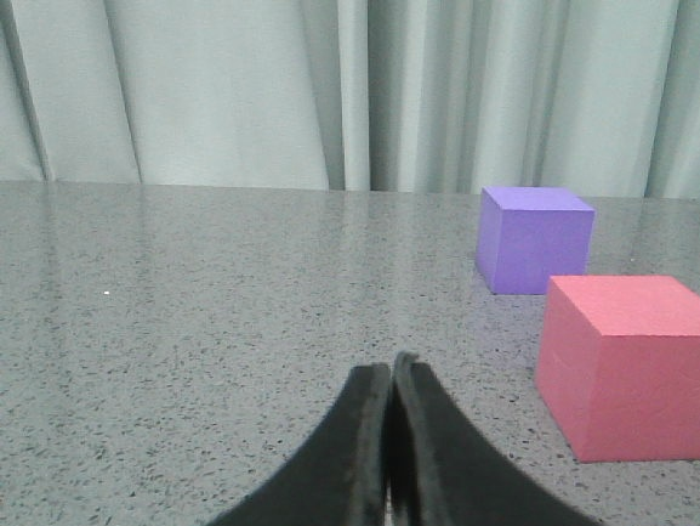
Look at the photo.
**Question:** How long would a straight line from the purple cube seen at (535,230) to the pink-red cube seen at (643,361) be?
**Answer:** 167 mm.

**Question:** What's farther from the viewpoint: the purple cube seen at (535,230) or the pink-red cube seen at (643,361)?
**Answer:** The purple cube.

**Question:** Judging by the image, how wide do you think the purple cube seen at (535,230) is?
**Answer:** 78 mm.

